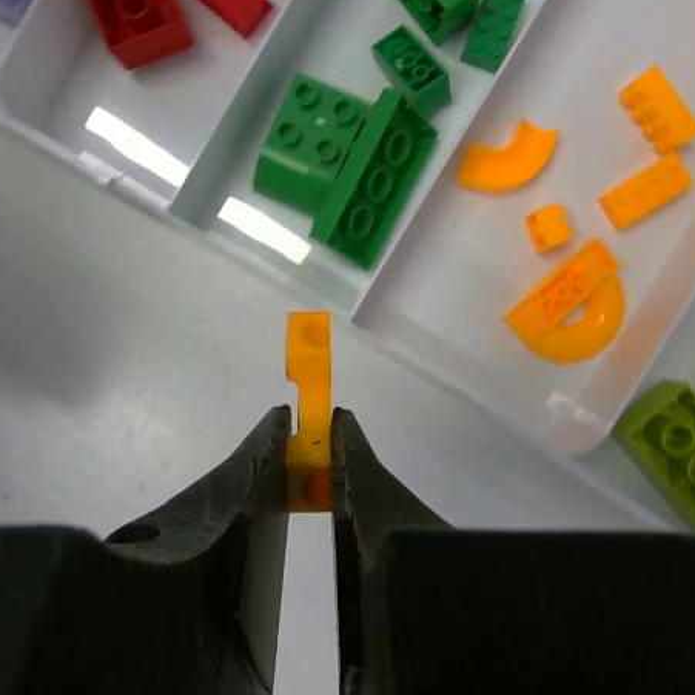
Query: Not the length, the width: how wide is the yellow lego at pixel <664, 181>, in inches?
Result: The real width of the yellow lego at pixel <664, 181> is roughly 0.6 in.
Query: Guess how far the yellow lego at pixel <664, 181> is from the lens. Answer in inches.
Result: The yellow lego at pixel <664, 181> appears at a camera distance of 9.5 in.
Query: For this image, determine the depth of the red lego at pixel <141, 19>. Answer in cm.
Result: Along the camera's viewing axis, the red lego at pixel <141, 19> is 23.3 cm out.
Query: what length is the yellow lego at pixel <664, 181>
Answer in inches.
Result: Tip to tip, the yellow lego at pixel <664, 181> measures about 1.4 in.
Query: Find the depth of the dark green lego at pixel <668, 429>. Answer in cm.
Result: The dark green lego at pixel <668, 429> has a depth from the camera of 23.6 cm.
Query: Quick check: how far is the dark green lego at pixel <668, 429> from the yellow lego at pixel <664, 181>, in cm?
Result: The distance separating the dark green lego at pixel <668, 429> and the yellow lego at pixel <664, 181> is roughly 9.9 cm.
